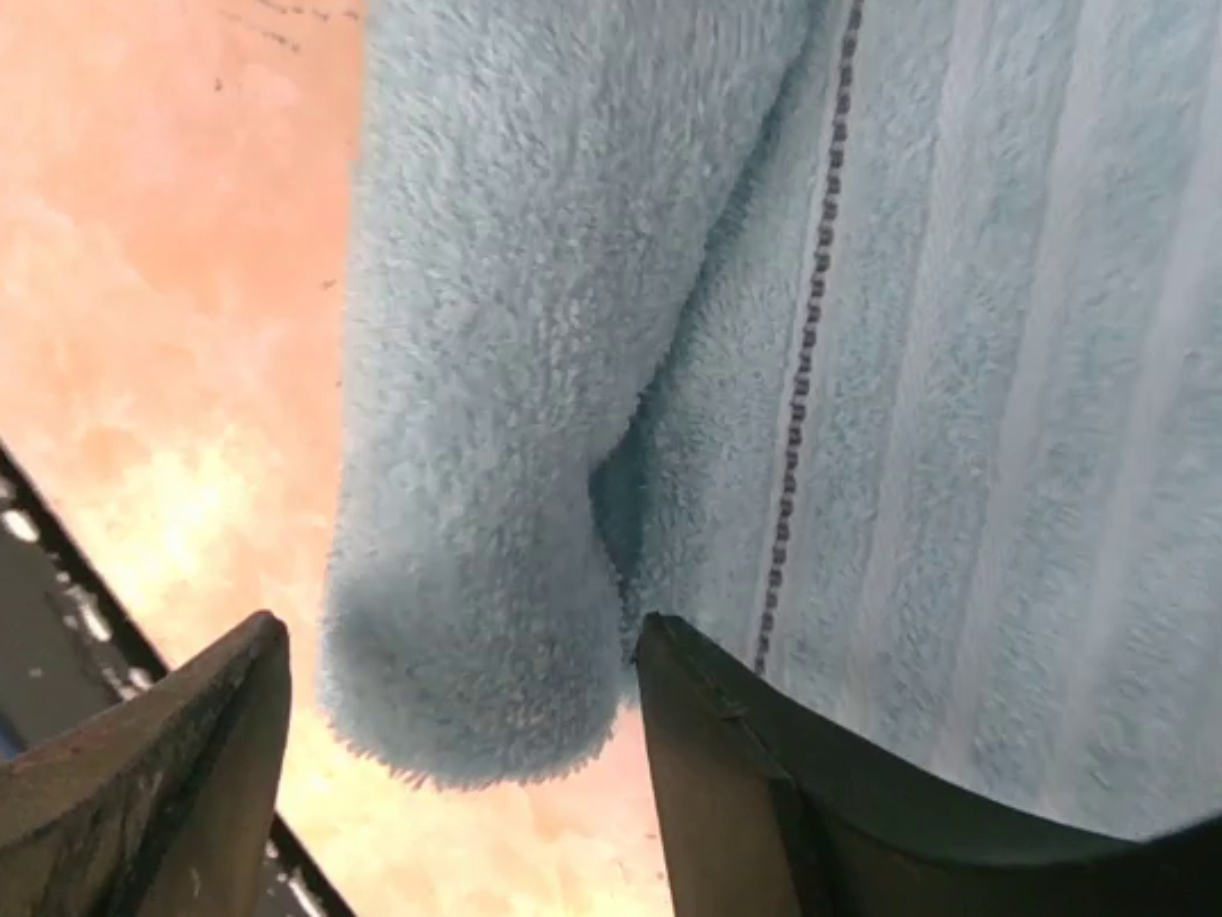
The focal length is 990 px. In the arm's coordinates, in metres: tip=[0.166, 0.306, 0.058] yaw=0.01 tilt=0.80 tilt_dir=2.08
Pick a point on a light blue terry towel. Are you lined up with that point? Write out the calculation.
Light blue terry towel: at (903, 254)
Where the gripper would land if lowered straight down: (471, 630)
Gap right in the image ≈ 0.055 m
Gap up in the image ≈ 0.056 m
Image right, in the arm's axes = (cos(yaw), sin(yaw)) = (cos(0.01), sin(0.01)) = (1.000, 0.010)
Image up, in the arm's axes = (-sin(yaw), cos(yaw)) = (-0.010, 1.000)
Move = gap right × image right + gap up × image up = 0.055 × (1.000, 0.010) + 0.056 × (-0.010, 1.000) = (0.054, 0.057) m
Target = tip + move = (0.166, 0.306) + (0.054, 0.057) = (0.220, 0.363) m
Length of the move = √(0.054² + 0.057²) = 0.079 m
Lined up (within 0.02 m)? 0.079 ≥ 0.02, so no
